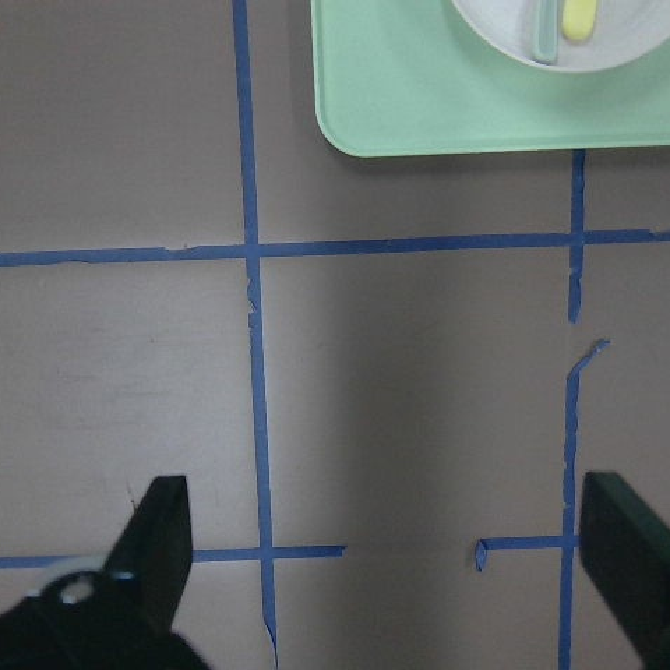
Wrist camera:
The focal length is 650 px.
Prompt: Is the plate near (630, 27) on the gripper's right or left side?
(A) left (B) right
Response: (B) right

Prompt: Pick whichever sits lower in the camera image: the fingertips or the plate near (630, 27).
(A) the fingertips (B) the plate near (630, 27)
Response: (A) the fingertips

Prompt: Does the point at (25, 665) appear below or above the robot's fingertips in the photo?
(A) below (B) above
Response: (A) below

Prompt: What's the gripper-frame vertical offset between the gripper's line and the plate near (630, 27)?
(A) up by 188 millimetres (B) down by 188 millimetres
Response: (A) up by 188 millimetres

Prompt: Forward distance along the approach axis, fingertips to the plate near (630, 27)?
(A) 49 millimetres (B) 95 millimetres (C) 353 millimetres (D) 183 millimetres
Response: (C) 353 millimetres

